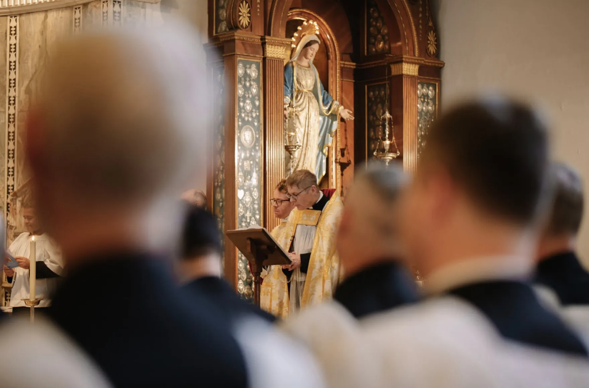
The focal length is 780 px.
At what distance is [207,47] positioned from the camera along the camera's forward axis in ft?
32.8

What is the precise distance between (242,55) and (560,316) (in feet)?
27.8

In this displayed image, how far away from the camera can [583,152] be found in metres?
10.6

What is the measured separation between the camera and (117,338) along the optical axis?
102 cm

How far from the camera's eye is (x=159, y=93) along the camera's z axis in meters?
1.09

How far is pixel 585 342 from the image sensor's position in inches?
58.5

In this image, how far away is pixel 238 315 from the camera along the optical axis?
1.85 metres

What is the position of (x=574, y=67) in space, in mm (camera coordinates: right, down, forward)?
(3817, -1732, 10695)

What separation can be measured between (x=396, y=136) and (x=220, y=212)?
332 centimetres

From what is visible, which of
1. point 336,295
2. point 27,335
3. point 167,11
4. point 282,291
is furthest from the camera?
point 167,11

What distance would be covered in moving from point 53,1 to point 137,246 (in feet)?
30.6

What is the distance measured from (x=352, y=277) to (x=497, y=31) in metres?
10.0

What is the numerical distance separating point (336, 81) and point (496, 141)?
34.3 ft

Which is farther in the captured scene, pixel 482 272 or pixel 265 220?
pixel 265 220

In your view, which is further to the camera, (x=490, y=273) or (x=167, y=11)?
(x=167, y=11)

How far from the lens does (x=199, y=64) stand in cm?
117

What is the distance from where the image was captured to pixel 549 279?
2.34 metres

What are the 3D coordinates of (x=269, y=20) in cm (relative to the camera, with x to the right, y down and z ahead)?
(-33, -223, 1009)

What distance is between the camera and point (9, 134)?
9.78 meters

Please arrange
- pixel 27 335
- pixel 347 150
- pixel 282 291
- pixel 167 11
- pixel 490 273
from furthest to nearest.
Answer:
pixel 347 150, pixel 167 11, pixel 282 291, pixel 490 273, pixel 27 335

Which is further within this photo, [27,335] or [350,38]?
[350,38]

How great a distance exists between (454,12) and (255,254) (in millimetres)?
6858

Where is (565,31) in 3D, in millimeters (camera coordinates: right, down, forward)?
(3721, -2230, 10789)
